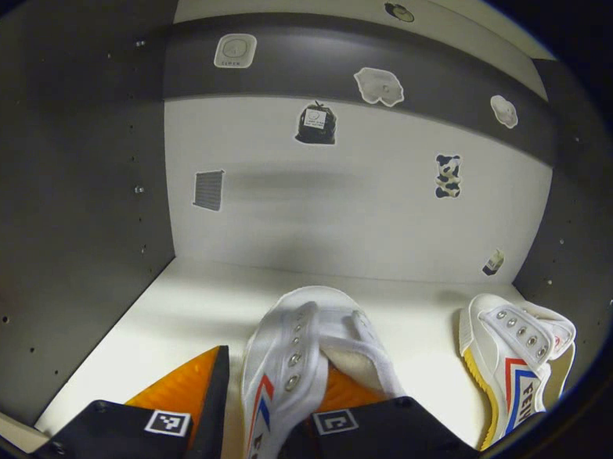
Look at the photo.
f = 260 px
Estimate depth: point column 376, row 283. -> Depth: 28.6 cm.
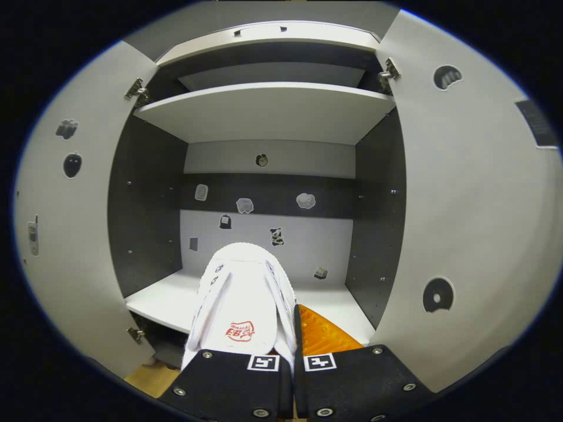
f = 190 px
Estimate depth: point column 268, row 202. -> Depth: 49.0 cm.
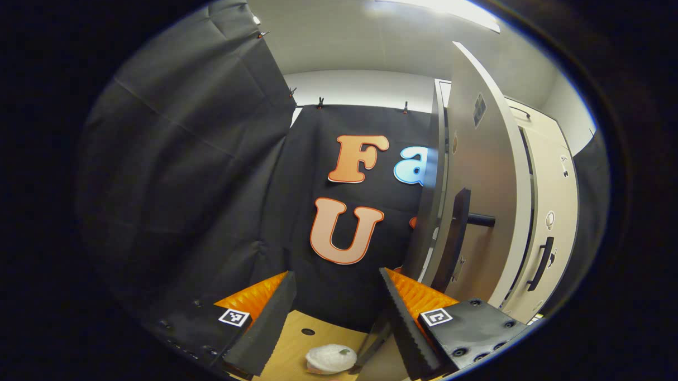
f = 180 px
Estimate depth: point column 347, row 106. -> Depth: 106.7 cm.
